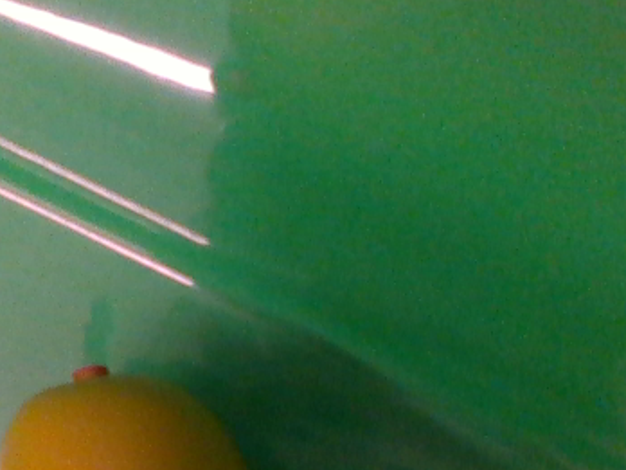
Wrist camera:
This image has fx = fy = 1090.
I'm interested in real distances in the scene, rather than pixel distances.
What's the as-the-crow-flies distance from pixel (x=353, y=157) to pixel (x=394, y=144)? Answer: 0.7 cm
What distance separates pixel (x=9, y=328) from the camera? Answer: 17.0 cm
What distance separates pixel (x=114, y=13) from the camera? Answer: 17.5 cm
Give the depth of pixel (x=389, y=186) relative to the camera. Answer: 17.4 cm
